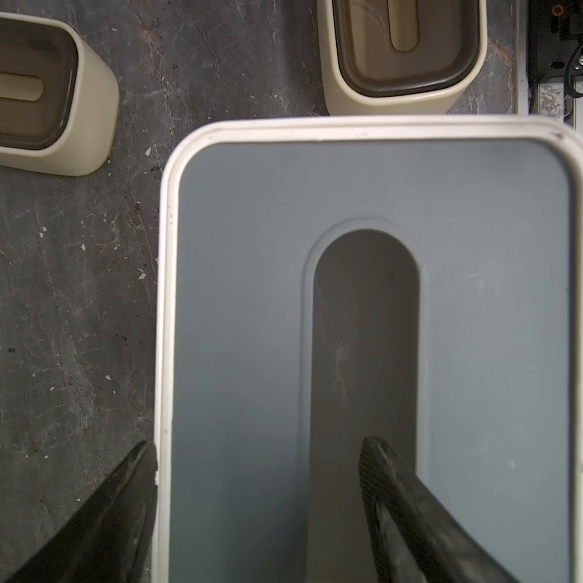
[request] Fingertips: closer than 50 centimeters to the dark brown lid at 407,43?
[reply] yep
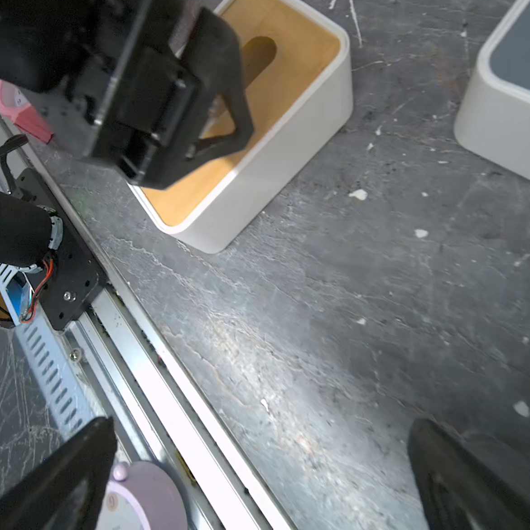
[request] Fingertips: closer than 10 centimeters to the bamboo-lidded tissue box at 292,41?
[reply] nope
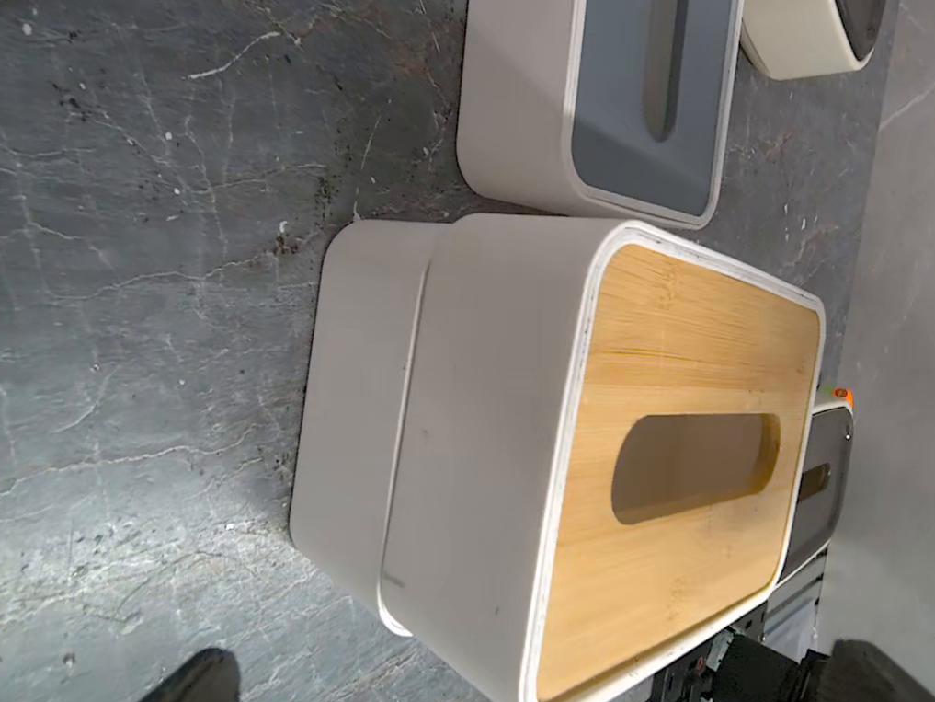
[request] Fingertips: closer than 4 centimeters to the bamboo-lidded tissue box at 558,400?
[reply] nope
